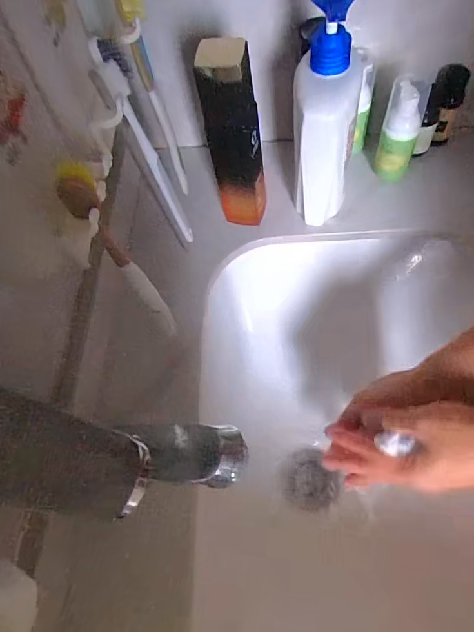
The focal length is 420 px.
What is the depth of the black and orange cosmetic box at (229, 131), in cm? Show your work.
Edge pixels: (217, 36), (246, 225)
Real span parallel to the image plane ≈ 16.6 cm
Span in pixels = √((246 − 217)² + (225 − 36)²) = 191 px
Depth = focal length × real span ÷ span in pixels = 420 × 16.6 ÷ 191 = 36.5 cm
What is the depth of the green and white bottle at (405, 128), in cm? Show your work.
Edge pixels: (412, 79), (385, 180)
Real span parallel to the image plane ≈ 10.2 cm
Span in pixels = √((412 − 385)² + (180 − 79)²) = 105 px
Depth = focal length × real span ÷ span in pixels = 420 × 10.2 ÷ 105 = 40.8 cm
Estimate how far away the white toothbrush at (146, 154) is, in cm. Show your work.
Edge pixels: (93, 37), (184, 246)
Real span parallel to the image plane ≈ 15.1 cm
Span in pixels = √((184 − 93)² + (246 − 37)²) = 228 px
Depth = focal length × real span ÷ span in pixels = 420 × 15.1 ÷ 228 = 27.8 cm
